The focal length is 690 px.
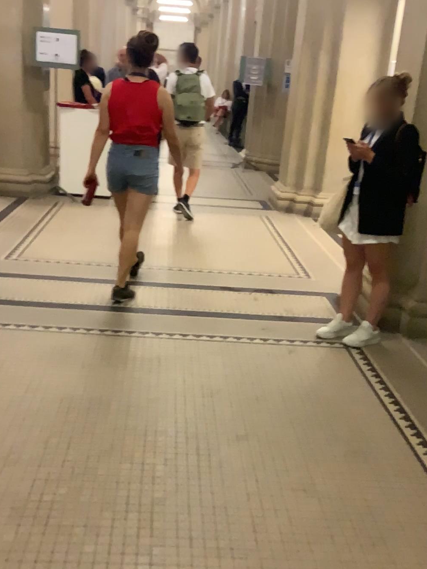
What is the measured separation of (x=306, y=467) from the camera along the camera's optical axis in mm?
2726

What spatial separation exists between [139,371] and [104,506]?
119 centimetres

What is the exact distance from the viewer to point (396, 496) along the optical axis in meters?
2.57

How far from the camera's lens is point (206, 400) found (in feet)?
10.6

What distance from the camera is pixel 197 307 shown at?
4527mm

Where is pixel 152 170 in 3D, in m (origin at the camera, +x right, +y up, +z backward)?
(-0.40, 0.74, -4.47)

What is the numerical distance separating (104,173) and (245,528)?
285 cm

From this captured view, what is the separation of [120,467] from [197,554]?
56cm

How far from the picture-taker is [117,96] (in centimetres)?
435

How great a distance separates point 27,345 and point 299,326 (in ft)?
5.52

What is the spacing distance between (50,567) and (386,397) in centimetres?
198

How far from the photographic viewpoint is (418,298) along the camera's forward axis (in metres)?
4.44

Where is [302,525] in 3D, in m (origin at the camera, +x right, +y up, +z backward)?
(0.31, -0.84, -2.35)

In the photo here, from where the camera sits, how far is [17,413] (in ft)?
9.71

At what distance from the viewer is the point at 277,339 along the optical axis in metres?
4.10

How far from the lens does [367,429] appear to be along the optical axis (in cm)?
309

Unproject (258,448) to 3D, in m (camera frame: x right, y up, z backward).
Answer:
(0.19, -0.68, -2.84)
